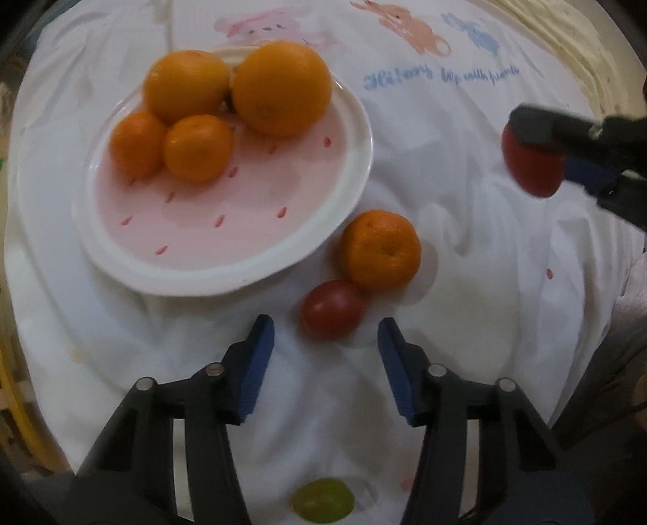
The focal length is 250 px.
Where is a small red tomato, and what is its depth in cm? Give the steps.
Location: (333, 309)
Opposite edges: (308, 331), (358, 288)
Size in pixels = √((358 − 308)² + (331 − 288)²) = 66 px
Real size ≈ 3.3 cm
Depth = focal length × real size ÷ size in pixels = 250 × 3.3 ÷ 66 = 12.5 cm
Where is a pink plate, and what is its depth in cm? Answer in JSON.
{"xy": [167, 236], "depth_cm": 12.2}
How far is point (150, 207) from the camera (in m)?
0.12
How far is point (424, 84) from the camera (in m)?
0.16
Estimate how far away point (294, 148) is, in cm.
15.2
